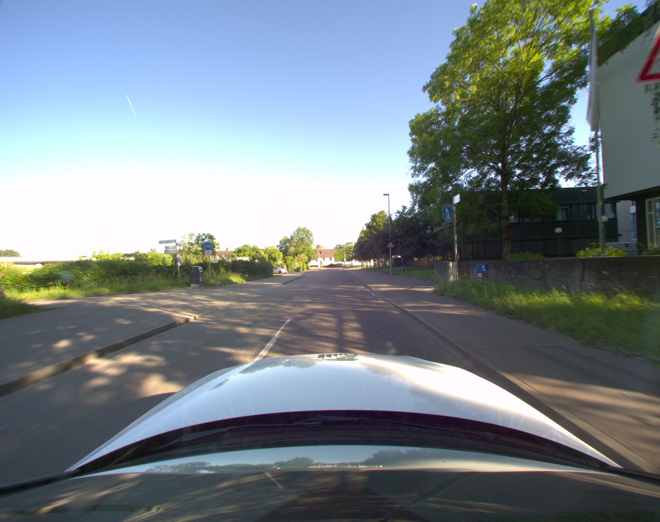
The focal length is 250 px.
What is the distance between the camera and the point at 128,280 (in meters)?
17.0

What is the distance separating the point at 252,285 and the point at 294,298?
788cm

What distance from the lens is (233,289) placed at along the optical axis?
48.4 feet

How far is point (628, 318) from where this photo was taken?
4.10m

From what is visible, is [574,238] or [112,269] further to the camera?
[574,238]

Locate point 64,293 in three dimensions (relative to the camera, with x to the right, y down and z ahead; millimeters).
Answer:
(-16562, 2055, 15131)

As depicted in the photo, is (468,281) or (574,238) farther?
(574,238)

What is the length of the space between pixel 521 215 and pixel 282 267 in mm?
39854

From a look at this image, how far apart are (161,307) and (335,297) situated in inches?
253

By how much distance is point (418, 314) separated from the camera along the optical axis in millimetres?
6339

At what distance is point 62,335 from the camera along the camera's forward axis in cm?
540

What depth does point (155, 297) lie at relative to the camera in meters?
11.5

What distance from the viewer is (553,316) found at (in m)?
4.90

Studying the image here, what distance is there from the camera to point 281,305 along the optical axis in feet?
29.0

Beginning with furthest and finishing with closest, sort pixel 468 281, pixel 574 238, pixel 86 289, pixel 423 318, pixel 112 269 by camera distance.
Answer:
pixel 574 238 > pixel 112 269 > pixel 86 289 > pixel 468 281 > pixel 423 318

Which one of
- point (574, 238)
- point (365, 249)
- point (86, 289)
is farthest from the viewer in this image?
point (365, 249)

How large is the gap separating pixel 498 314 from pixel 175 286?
17.8m

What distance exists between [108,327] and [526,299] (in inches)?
396

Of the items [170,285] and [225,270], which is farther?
[225,270]

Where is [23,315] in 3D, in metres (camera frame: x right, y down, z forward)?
(-9.71, 1.71, 7.69)

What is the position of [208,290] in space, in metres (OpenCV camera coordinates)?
(-6.76, 1.64, 13.23)

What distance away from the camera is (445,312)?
6.39 metres

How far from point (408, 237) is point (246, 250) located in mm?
41230
